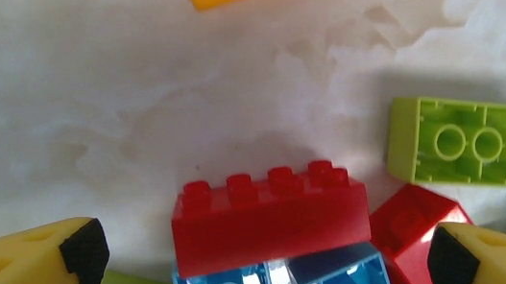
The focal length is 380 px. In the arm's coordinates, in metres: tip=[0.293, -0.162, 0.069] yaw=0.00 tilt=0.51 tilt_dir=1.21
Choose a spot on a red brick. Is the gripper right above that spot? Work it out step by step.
Red brick: at (270, 218)
Going straight down, the gripper lands at: (249, 209)
Error right in the picture ~ 0.007 m
Error up in the picture ~ -0.003 m
Picture right, in the arm's axes = (cos(yaw), sin(yaw)) = (cos(0.00), sin(0.00)) = (1.000, 0.000)
Picture up, in the arm's axes = (-sin(yaw), cos(yaw)) = (0.000, 1.000)
Move = error right * picture right + error up * picture up = 0.007 * (1.000, 0.000) + (-0.003) * (0.000, 1.000) = (0.007, -0.003) m
Goal = tip + move = (0.293, -0.162) + (0.007, -0.003) = (0.300, -0.165) m
Length of the move = sqrt(0.007**2 + (-0.003)**2) = 0.008 m
Lined up (within 0.02 m)? 0.008 < 0.02, so yes
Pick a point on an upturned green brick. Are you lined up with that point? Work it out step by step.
Upturned green brick: at (476, 143)
Going straight down, the gripper lands at: (249, 209)
Error right in the picture ~ 0.094 m
Error up in the picture ~ 0.018 m
Picture right, in the arm's axes = (cos(yaw), sin(yaw)) = (cos(0.00), sin(0.00)) = (1.000, 0.000)
Picture up, in the arm's axes = (-sin(yaw), cos(yaw)) = (0.000, 1.000)
Move = error right * picture right + error up * picture up = 0.094 * (1.000, 0.000) + 0.018 * (0.000, 1.000) = (0.094, 0.018) m
Goal = tip + move = (0.293, -0.162) + (0.094, 0.018) = (0.387, -0.144) m
Length of the move = sqrt(0.094**2 + 0.018**2) = 0.096 m
Lined up (within 0.02 m)? 0.096 >= 0.02, so no
